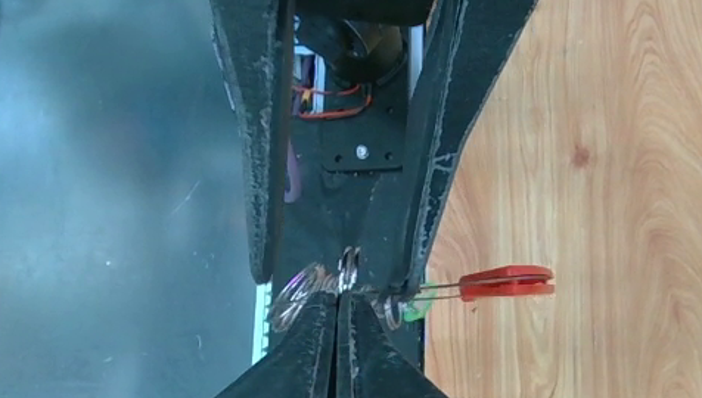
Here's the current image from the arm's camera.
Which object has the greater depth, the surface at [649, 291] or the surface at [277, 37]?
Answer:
The surface at [649, 291]
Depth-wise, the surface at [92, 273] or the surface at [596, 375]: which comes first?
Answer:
The surface at [596, 375]
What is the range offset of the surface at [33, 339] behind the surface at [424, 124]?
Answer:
15.4 inches
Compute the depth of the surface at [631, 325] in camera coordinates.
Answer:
17.0 inches
